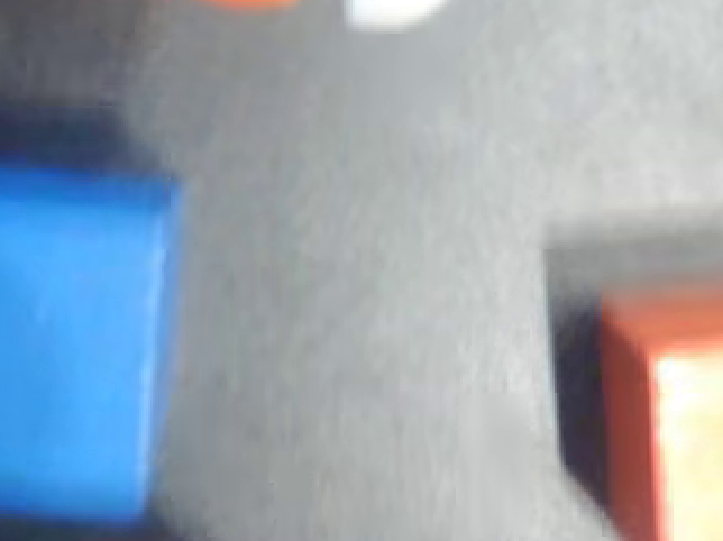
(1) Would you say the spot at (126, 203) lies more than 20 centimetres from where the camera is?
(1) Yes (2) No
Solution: (2) No
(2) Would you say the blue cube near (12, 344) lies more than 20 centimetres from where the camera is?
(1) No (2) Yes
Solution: (1) No
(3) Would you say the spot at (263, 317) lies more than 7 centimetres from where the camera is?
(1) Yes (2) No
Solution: (1) Yes
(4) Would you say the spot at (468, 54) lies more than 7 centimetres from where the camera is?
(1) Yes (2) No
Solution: (1) Yes
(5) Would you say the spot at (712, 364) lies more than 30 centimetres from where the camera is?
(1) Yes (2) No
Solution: (2) No
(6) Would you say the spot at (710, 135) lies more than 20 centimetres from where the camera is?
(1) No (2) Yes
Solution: (1) No
